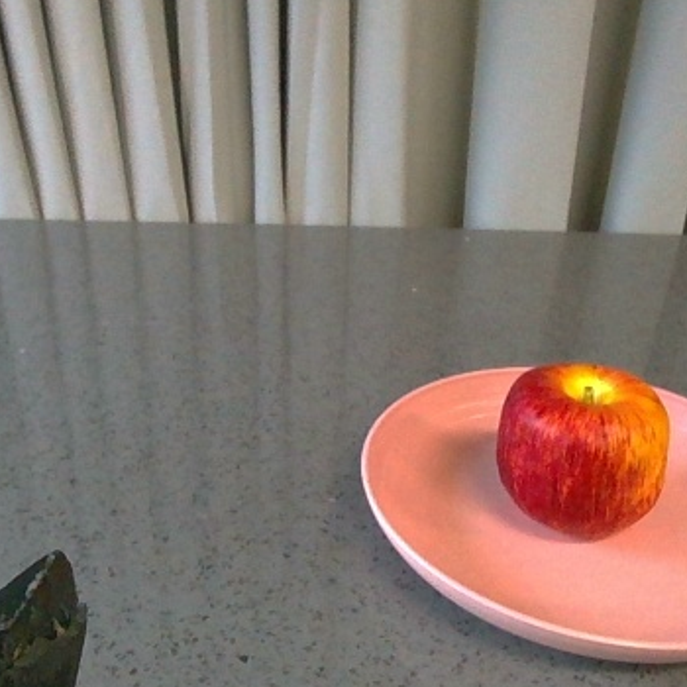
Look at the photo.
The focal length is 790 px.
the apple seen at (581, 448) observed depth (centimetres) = 30.2
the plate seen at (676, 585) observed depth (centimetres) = 31.4
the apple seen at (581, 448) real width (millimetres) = 66
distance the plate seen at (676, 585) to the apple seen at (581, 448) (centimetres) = 7.1
